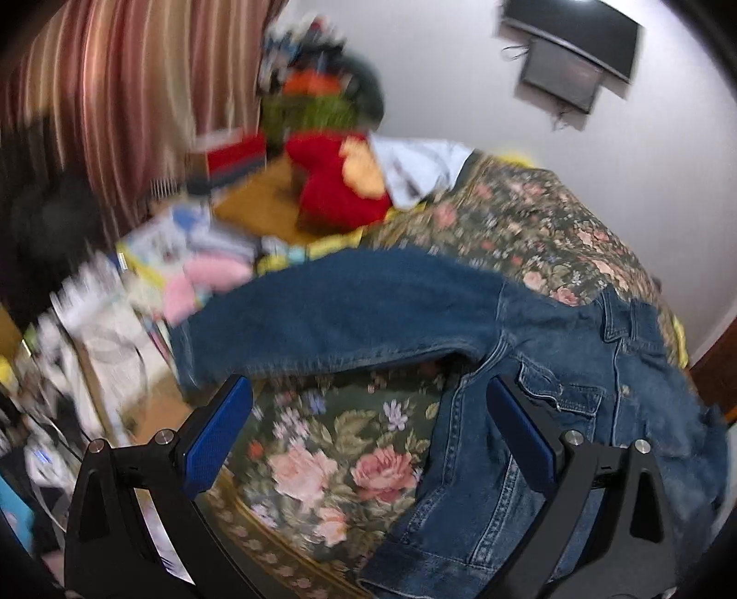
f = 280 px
Can you tell me whether the surface at (554,257) or the surface at (309,318) is closer to the camera?
The surface at (309,318).
If I'm looking through this camera, how far away is the jacket at (576,415)?
That's 0.248 metres.
Farther one, the surface at (570,283) or the surface at (157,396)?
The surface at (570,283) is farther.
